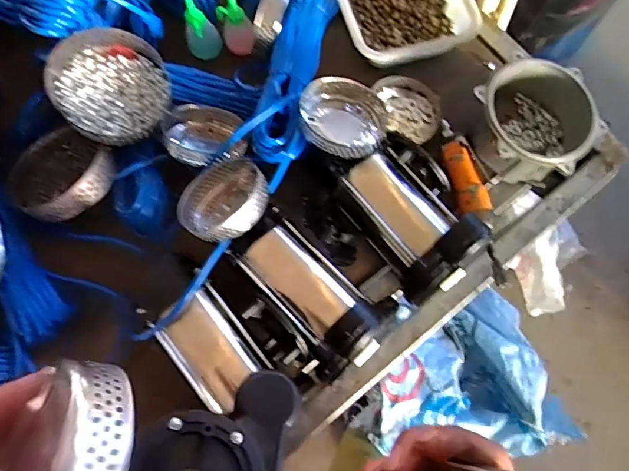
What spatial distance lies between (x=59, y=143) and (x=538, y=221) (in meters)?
0.675

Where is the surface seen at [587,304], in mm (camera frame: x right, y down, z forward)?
(939, 236, 1525)

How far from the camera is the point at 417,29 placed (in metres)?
0.693

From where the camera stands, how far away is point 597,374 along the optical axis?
1.483 meters

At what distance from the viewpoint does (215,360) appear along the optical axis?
20.14 inches

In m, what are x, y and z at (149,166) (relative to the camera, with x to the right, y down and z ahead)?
(-0.215, -0.090, 0.609)

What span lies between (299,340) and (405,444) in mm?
285

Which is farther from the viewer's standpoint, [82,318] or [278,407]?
[82,318]

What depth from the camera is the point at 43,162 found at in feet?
2.077

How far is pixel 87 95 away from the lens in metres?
0.596

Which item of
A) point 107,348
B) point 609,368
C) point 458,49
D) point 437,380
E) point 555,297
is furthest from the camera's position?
point 609,368

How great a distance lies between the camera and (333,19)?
69.9 centimetres

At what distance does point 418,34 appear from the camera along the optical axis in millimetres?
690

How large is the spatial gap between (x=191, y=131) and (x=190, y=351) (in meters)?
0.320

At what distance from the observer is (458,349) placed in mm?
986

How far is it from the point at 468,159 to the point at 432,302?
7.90 inches

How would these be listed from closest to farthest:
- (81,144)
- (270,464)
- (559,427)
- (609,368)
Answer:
(270,464) → (81,144) → (559,427) → (609,368)

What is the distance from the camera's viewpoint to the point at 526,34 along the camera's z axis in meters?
1.361

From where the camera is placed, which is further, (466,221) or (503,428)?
(503,428)

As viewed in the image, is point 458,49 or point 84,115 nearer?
point 84,115

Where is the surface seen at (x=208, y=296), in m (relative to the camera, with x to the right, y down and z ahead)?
(-0.121, 0.070, 0.533)

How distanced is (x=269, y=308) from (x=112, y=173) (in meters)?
0.276

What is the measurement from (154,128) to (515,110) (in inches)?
20.00
